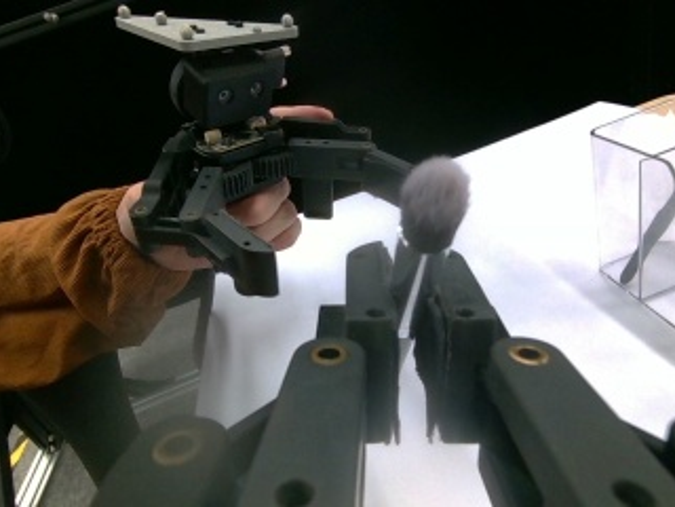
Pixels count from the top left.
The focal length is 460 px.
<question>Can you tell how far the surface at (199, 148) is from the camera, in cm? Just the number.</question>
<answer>23.8</answer>
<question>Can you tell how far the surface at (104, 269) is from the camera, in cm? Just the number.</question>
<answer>30.8</answer>
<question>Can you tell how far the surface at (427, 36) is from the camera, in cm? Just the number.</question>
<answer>81.3</answer>
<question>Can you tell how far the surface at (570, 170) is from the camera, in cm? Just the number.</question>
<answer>42.8</answer>
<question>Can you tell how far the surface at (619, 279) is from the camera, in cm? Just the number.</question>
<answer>28.1</answer>
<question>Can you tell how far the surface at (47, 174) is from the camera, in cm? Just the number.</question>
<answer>98.0</answer>
